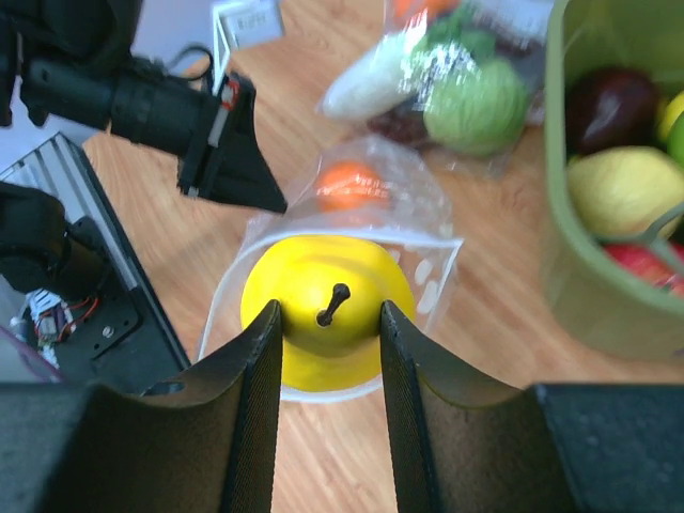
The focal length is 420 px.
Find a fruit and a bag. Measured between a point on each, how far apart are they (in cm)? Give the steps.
Fruit: at (333, 325), depth ≈ 14.0 cm
Bag: at (371, 189), depth ≈ 37.2 cm
Offset across the image ≈ 8.8 cm
Depth offset = 37.2 − 14.0 = 23.2 cm
Straight-line distance = √(offset across the image² + depth offset²) = √(8.8² + 23.2²) = 24.8 cm
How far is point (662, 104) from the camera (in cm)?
32.7
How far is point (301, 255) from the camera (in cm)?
15.9
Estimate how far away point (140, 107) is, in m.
0.29
